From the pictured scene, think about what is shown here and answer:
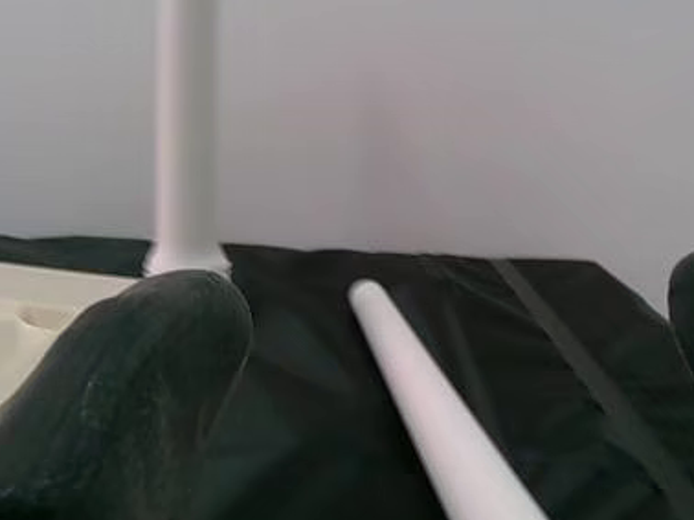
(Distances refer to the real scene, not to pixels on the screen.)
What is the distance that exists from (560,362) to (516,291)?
0.430 feet

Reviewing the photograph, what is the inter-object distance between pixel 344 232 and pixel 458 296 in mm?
136

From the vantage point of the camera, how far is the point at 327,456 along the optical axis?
0.344 m

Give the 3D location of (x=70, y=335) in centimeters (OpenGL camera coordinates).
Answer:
(-2.7, -0.7, -7.5)

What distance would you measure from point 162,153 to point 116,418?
0.382 meters

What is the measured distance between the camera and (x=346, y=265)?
1.975 ft

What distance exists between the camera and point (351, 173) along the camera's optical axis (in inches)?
25.00

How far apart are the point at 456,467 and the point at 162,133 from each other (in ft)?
0.811

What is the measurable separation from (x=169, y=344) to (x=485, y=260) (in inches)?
23.32

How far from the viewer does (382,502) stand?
1.016 feet

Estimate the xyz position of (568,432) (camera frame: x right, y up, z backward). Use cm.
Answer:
(11.1, -8.6, -37.2)

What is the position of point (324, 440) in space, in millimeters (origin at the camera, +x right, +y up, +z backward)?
(-10, -85, -358)

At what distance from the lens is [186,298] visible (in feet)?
0.279

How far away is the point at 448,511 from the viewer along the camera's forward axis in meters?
0.300

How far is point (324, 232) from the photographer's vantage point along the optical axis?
648 millimetres

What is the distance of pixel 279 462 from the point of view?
1.111 ft

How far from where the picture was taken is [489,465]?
12.05 inches
